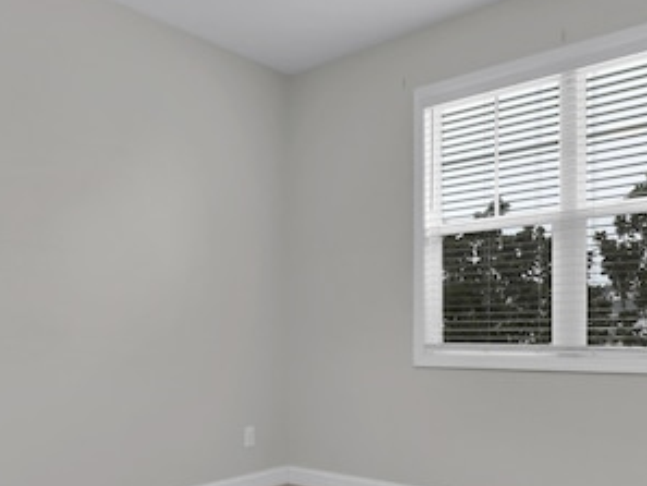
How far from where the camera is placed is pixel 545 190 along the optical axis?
3530 mm

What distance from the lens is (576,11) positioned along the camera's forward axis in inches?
136

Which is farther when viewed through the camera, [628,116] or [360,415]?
[360,415]

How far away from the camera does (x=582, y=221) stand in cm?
338

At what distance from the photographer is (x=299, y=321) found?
14.4 feet

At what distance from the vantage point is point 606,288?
10.7ft

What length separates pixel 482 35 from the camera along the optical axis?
3777 mm

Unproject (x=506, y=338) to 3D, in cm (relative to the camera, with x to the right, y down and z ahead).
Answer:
(97, 52, 356)

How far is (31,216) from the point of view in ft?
10.2

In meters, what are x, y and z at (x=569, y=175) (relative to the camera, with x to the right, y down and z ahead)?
(1.21, -0.32, 3.45)

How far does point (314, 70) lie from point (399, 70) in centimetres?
67

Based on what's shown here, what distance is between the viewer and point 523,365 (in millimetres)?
3398

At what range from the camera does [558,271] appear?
343cm

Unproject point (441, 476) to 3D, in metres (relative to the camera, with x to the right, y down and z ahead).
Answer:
(0.65, 1.30, 3.61)

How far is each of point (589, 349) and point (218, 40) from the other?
2.69 m

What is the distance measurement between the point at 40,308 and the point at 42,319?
53mm

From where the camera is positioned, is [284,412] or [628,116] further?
[284,412]

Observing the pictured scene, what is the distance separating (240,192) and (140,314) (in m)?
1.09

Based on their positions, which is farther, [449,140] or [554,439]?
[449,140]

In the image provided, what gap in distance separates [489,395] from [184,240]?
74.7 inches

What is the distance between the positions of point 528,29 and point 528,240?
1.07 meters
